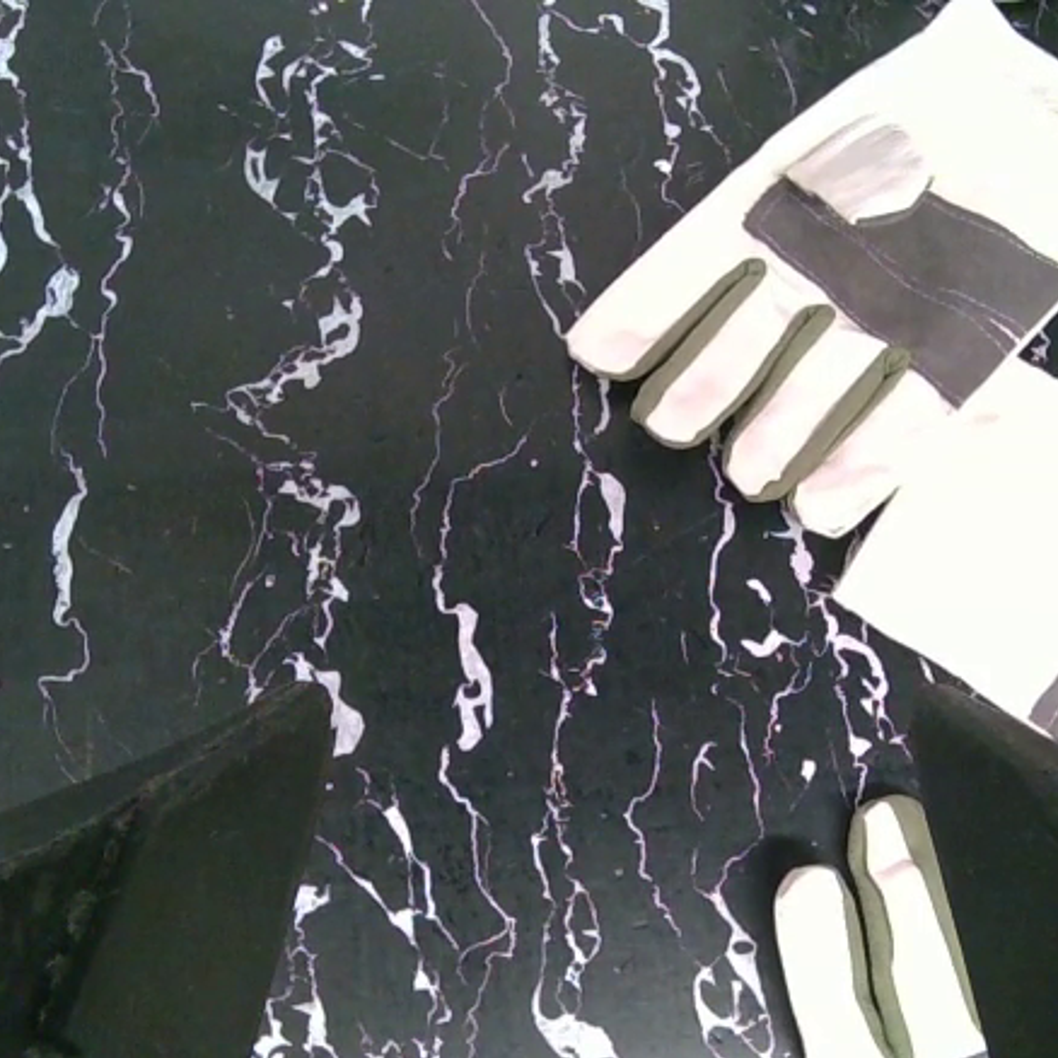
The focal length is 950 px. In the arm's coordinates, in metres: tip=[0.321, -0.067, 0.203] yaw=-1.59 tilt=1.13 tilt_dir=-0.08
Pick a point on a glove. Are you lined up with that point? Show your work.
Glove: pixel (735, 332)
Going straight down, the gripper lands at: (560, 779)
Error right in the picture ≈ 0.063 m
Error up in the picture ≈ 0.168 m
Picture right, in the arm's axes = (cos(yaw), sin(yaw)) = (cos(-1.59), sin(-1.59)) = (-0.019, -1.000)
Picture up, in the arm's axes = (-sin(yaw), cos(yaw)) = (1.000, -0.019)
Move = error right · picture right + error up · picture up = 0.063 · (-0.019, -1.000) + 0.168 · (1.000, -0.019) = (0.167, -0.066) m
New position = tip + move = (0.321, -0.067) + (0.167, -0.066) = (0.488, -0.133) m
Length of the move = √(0.167² + (-0.066)²) = 0.180 m
Lined up (within 0.02 m)? 0.180 ≥ 0.02, so no
